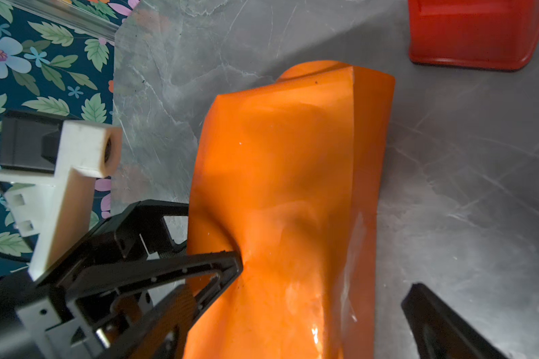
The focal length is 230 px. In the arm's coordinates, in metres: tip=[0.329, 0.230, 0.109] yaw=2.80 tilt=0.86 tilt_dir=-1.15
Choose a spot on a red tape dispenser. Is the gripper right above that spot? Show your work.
Red tape dispenser: pixel (478, 12)
Where the gripper would land: (338, 271)
Offset right in the picture ~ 0.067 m
Offset up in the picture ~ 0.110 m
Picture right, in the arm's axes = (cos(yaw), sin(yaw)) = (cos(2.80), sin(2.80)) = (-0.942, 0.335)
Picture up, in the arm's axes = (-sin(yaw), cos(yaw)) = (-0.335, -0.942)
Move = offset right * picture right + offset up * picture up = 0.067 * (-0.942, 0.335) + 0.110 * (-0.335, -0.942) = (-0.100, -0.081) m
New position = tip + move = (0.329, 0.230) + (-0.100, -0.081) = (0.229, 0.149) m
Distance to move = sqrt((-0.100)**2 + (-0.081)**2) = 0.129 m
Lined up (within 0.02 m)? 0.129 >= 0.02, so no
